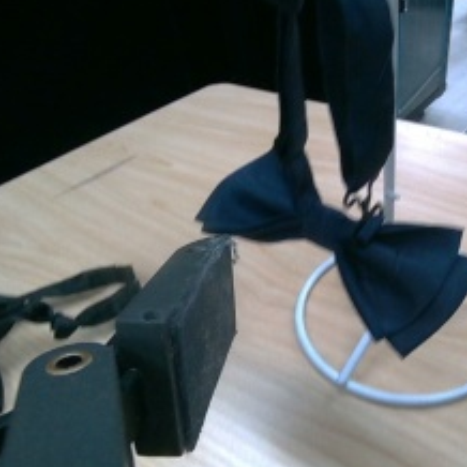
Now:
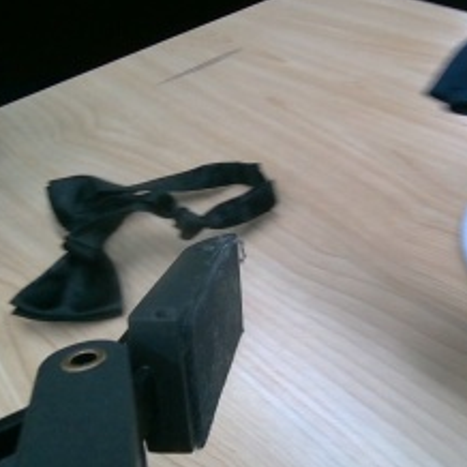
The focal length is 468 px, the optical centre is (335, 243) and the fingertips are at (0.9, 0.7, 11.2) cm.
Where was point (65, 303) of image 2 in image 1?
out of view
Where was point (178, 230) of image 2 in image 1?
[53, 332]
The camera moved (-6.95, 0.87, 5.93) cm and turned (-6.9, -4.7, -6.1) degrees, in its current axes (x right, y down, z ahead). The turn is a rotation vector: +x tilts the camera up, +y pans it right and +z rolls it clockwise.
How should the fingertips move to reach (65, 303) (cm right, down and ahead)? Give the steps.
In image 1: out of view, so can't triangulate
Estimated depth ≈ 21.3 cm
Right of the camera = (x − centre x) × depth ÷ focal length = (65 − 335) × 21.3 ÷ 468 = -12.3 cm
Down from the camera = (y − centre y) × depth ÷ focal length = (303 − 243) × 21.3 ÷ 468 = 2.7 cm
Offset = (right, down, depth) − fingertips = (-12.3, 2.7, 21.3) − (0.9, 0.7, 11.2) = (-13.2, 2.0, 10.1) cm
Between the fingers? no
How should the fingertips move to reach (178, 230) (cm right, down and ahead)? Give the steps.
In image 1: (53, 332)
Lens distortion: small
Without the rotation = (53, 332) rotated by (6.9, 4.7, 6.1) degrees = (101, 245)
Disparity in x = 101 − 178 = -77 px
Pixels from centre = 101 − 335 = -234 px
Depth = (focal length × move right − pixels from centre × move ahead) ÷ disparity = (468 × (-6.95) − (-234) × 5.93) ÷ (-77) = (-3252.6 − (-1387.62)) ÷ (-77) = -1864.98 ÷ (-77) = 24.2 cm
Right of the camera = (x − centre x) × depth ÷ focal length = (178 − 335) × 24.2 ÷ 468 = -8.1 cm
Down from the camera = (y − centre y) × depth ÷ focal length = (230 − 243) × 24.2 ÷ 468 = -0.7 cm
Offset = (right, down, depth) − fingertips = (-8.1, -0.7, 24.2) − (0.9, 0.7, 11.2) = (-9.0, -1.4, 13.0) cm
Between the fingers? no
